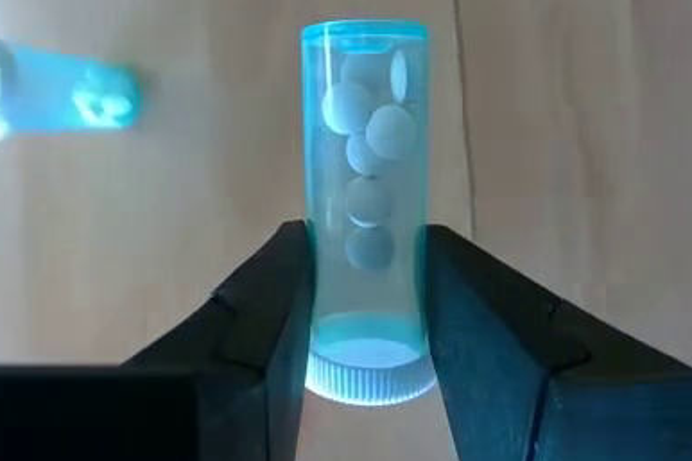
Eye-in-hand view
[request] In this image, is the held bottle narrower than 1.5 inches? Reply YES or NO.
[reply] YES
